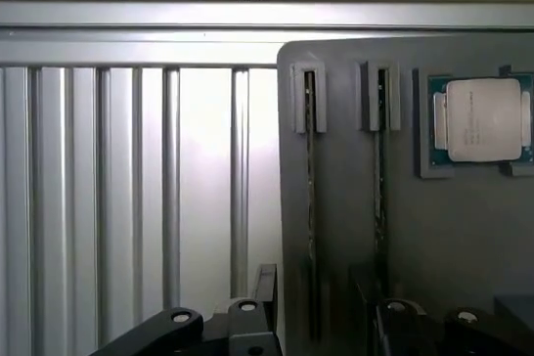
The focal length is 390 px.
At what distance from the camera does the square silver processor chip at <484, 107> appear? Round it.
Looks like 19cm.
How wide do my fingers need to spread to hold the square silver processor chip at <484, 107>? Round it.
Around 4cm, I'd say.
